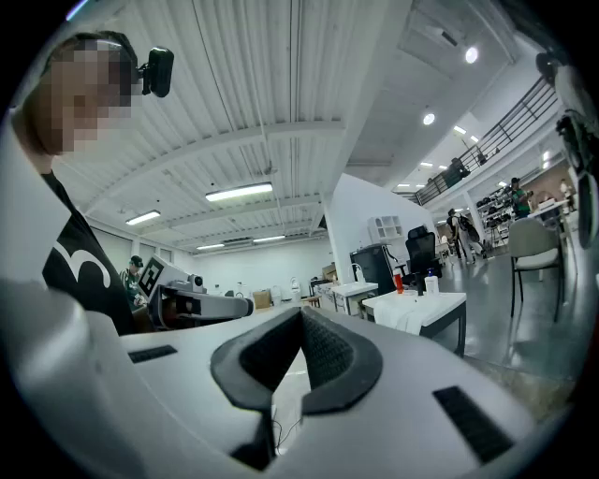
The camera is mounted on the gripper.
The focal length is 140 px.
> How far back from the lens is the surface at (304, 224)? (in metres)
5.02 m.
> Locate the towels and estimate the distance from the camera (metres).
(412, 319), 0.55 m
